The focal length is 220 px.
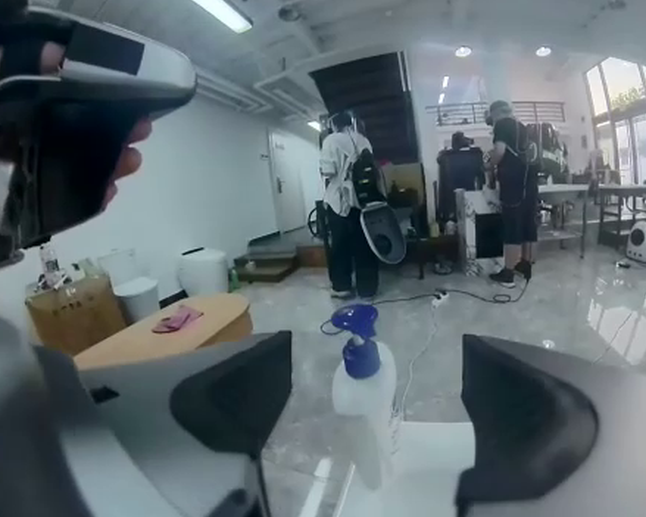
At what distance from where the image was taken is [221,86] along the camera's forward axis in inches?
87.21

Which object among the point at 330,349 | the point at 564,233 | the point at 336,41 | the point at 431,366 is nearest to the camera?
the point at 431,366

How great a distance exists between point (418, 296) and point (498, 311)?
23.32 inches

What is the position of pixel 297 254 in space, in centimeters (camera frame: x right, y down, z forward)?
(-32.9, -5.5, 297.2)

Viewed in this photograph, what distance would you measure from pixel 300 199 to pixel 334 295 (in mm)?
3326

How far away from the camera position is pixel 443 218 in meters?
2.280

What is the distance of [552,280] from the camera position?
120.6 cm

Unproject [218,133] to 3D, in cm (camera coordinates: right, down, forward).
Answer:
(-152.1, -165.2, 276.3)

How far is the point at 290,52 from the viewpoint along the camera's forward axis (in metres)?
2.123

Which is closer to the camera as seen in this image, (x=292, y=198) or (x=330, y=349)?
(x=330, y=349)

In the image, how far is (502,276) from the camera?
139.8 cm

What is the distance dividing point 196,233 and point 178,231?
0.243 metres

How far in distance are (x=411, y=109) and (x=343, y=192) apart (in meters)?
2.231

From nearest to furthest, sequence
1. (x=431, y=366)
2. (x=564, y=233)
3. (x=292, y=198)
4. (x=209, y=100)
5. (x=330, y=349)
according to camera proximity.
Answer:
(x=431, y=366), (x=330, y=349), (x=564, y=233), (x=209, y=100), (x=292, y=198)

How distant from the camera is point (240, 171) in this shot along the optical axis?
3244 mm

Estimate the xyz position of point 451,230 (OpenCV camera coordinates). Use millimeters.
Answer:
(1384, -282, 2133)

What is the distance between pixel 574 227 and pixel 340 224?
2.760 meters

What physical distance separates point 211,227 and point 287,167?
2174mm

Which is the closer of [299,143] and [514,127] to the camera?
[514,127]

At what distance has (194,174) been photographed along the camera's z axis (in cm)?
253.3

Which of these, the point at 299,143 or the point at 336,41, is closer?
the point at 336,41

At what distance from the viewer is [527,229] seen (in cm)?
121.3

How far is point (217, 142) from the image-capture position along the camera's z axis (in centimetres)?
276.1
